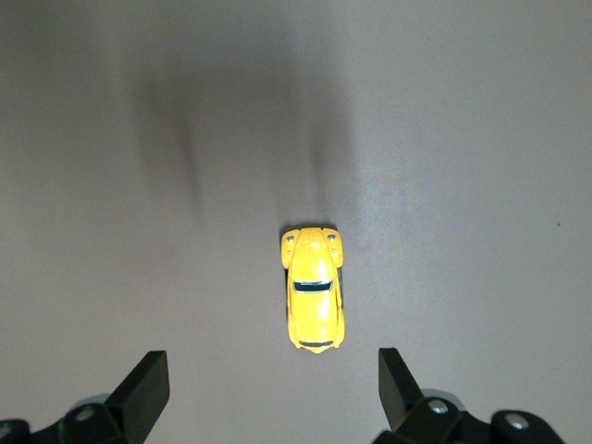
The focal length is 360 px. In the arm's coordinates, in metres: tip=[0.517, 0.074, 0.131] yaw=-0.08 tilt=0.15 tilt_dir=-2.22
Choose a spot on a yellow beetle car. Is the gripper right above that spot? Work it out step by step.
Yellow beetle car: at (311, 250)
Where the gripper would land: (291, 278)
Error right in the image ≈ 0.015 m
Error up in the image ≈ 0.019 m
Image right, in the arm's axes = (cos(yaw), sin(yaw)) = (cos(-0.08), sin(-0.08)) = (0.997, -0.080)
Image up, in the arm's axes = (-sin(yaw), cos(yaw)) = (0.080, 0.997)
Move = error right × image right + error up × image up = 0.015 × (0.997, -0.080) + 0.019 × (0.080, 0.997) = (0.016, 0.018) m
Target = tip + move = (0.517, 0.074) + (0.016, 0.018) = (0.533, 0.092) m
Length of the move = √(0.016² + 0.018²) = 0.024 m
Lined up (within 0.02 m)? 0.024 ≥ 0.02, so no
